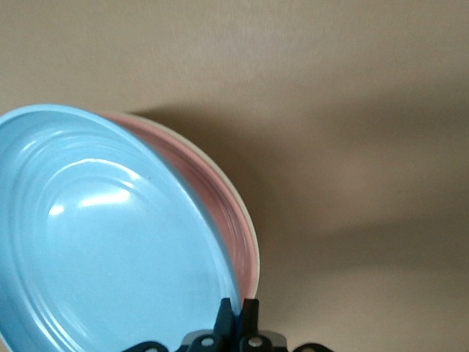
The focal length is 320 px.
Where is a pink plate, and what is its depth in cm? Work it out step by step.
Pixel: (218, 196)
Opposite edges: (142, 118), (259, 274)
Apparent span = √((259 − 142)² + (274 − 118)²) = 195 px
Real span ≈ 12.8 cm
Depth = focal length × real span ÷ apparent span = 320 × 12.8 ÷ 195 = 21.0 cm
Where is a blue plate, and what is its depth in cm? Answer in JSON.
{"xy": [110, 250], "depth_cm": 18.5}
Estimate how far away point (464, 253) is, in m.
0.210
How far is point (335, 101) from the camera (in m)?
0.194
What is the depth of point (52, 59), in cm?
22.1
